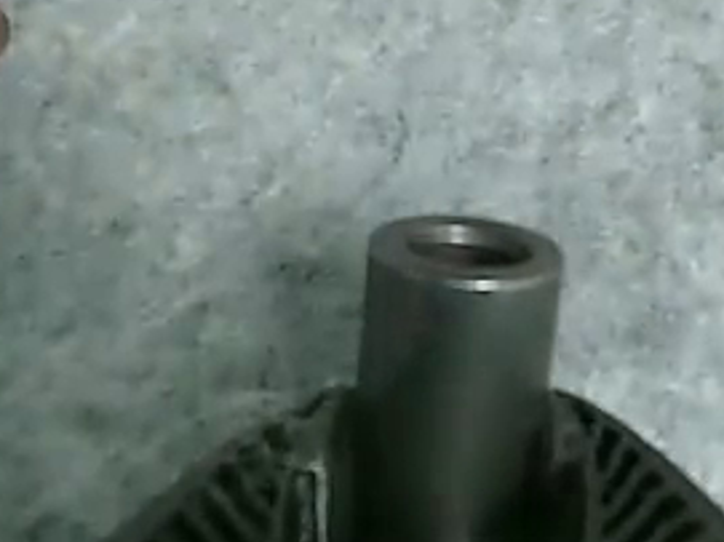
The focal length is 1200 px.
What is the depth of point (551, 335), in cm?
11.5
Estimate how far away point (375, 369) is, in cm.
11.3
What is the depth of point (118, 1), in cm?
18.7
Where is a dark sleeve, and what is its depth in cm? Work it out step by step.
Position in the image: (460, 369)
Endpoints: (354, 403), (541, 434)
Apparent size = √((541 - 354)² + (434 - 403)²) = 190 px
True size ≈ 1.8 cm
Distance from the camera = focal length × true size / apparent size = 1200 × 1.8 / 190 = 11.4 cm
